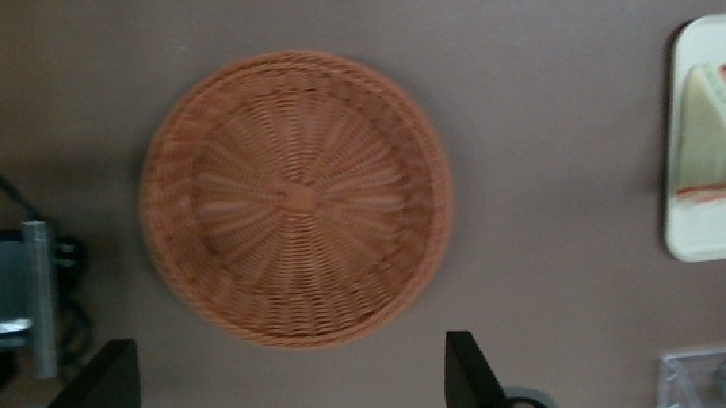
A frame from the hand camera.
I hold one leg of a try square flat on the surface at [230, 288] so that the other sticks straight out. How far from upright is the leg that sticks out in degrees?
53°

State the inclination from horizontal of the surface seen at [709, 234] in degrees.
1°

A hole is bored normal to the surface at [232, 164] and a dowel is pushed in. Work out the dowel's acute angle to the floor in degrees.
89°

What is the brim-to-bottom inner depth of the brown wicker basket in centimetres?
4.5 centimeters

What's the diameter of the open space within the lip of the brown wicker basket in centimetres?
27.4 centimeters

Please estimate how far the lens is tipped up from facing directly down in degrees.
16°

